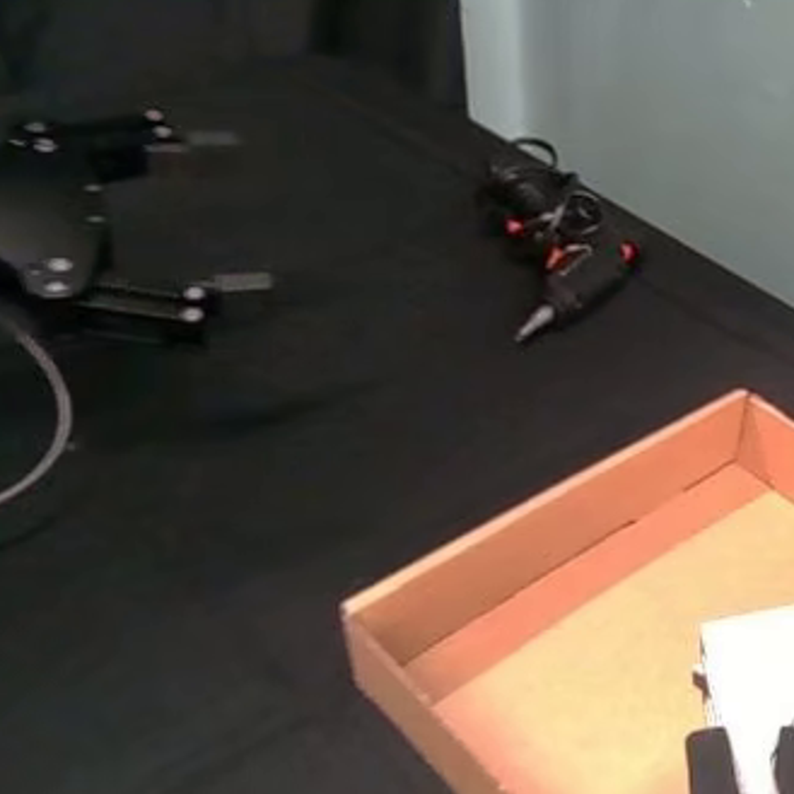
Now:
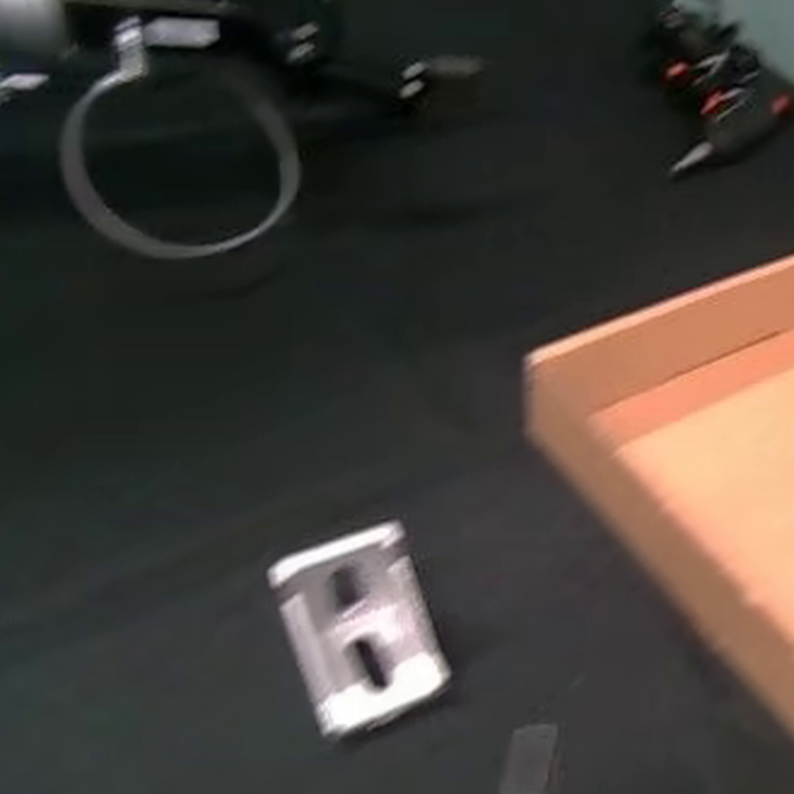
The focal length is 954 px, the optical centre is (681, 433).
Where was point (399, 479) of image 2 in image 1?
[188, 771]
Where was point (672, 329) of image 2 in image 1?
[508, 543]
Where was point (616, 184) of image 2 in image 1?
[454, 359]
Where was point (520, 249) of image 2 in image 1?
[345, 450]
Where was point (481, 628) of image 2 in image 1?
out of view
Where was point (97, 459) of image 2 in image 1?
out of view
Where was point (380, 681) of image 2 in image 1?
out of view
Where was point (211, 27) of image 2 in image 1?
out of view
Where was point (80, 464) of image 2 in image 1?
out of view
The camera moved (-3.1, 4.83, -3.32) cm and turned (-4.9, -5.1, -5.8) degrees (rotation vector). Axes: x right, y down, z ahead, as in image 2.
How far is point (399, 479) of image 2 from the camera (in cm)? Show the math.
In image 1: (188, 771)
Lens distortion: small
Corrected for the turn = (188, 771) rotated by (4.9, 5.1, 5.8) degrees = (276, 626)
Disparity in y = 626 - 479 = 147 px
Pixels from centre = 626 - 433 = 193 px
Depth = (focal length · move down - pixels from centre · move ahead) / disparity = (954 · 4.83 - 193 · (-3.32)) / 147 = (4607.82 - (-640.76)) / 147 = 5248.58 / 147 = 35.7 cm
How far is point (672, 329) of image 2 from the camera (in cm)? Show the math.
In image 1: (508, 543)
Lens distortion: small
Corrected for the turn = (508, 543) rotated by (4.9, 5.1, 5.8) degrees = (589, 447)
Disparity in y = 447 - 329 = 118 px
Pixels from centre = 447 - 433 = 14 px
Depth = (focal length · move down - pixels from centre · move ahead) / disparity = (954 · 4.83 - 14 · (-3.32)) / 118 = (4607.82 - (-46.48)) / 118 = 4654.3 / 118 = 39.4 cm
